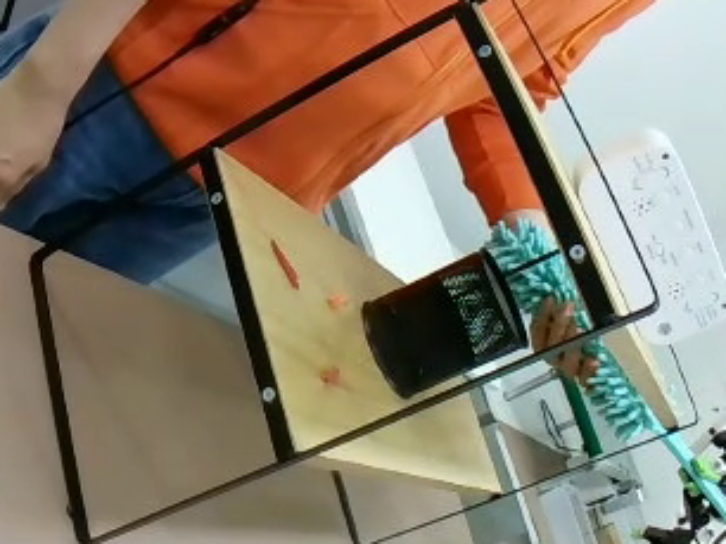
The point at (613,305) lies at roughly 385 millimeters from the camera.
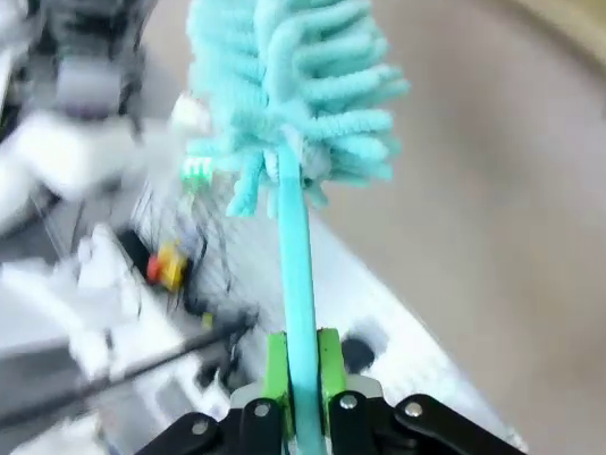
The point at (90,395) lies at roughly 465 millimeters from the camera.
